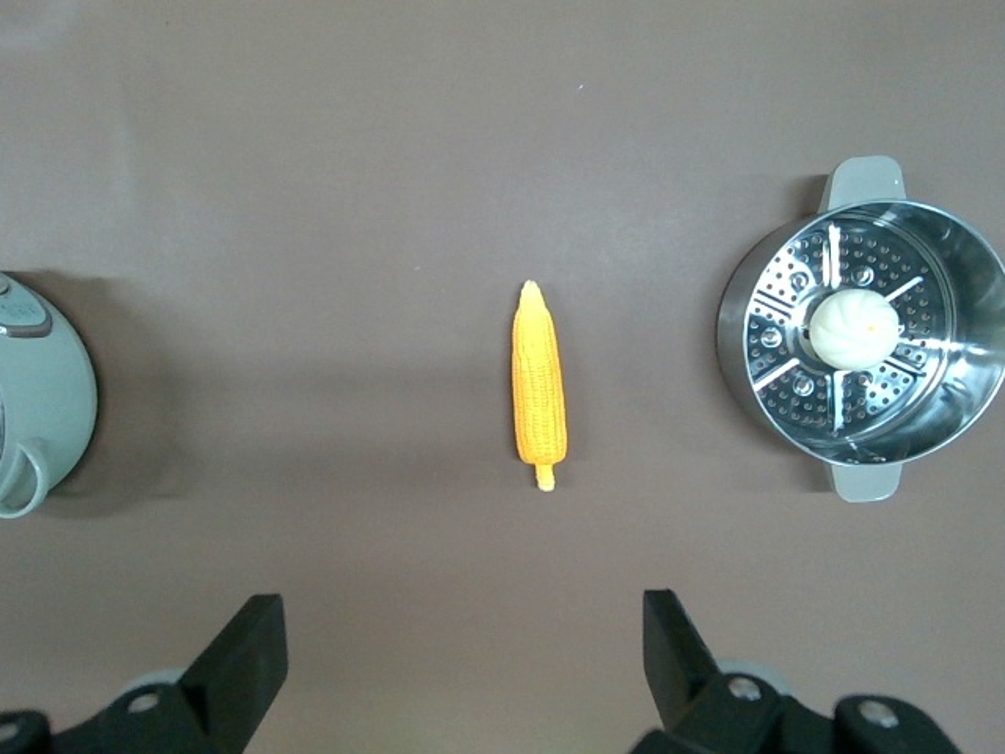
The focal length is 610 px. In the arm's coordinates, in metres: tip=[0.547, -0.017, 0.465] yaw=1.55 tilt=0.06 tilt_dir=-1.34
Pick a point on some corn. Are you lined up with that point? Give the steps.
Corn: pixel (539, 399)
Going straight down, the gripper lands at: (514, 383)
Error right in the picture ≈ 0.023 m
Error up in the picture ≈ -0.016 m
Picture right, in the arm's axes = (cos(yaw), sin(yaw)) = (cos(1.55), sin(1.55)) = (0.021, 1.000)
Picture up, in the arm's axes = (-sin(yaw), cos(yaw)) = (-1.000, 0.021)
Move = error right × picture right + error up × picture up = 0.023 × (0.021, 1.000) + (-0.016) × (-1.000, 0.021) = (0.016, 0.023) m
New position = tip + move = (0.547, -0.017) + (0.016, 0.023) = (0.563, 0.006) m
Length of the move = √(0.016² + 0.023²) = 0.028 m
Lined up (within 0.02 m)? 0.028 ≥ 0.02, so no
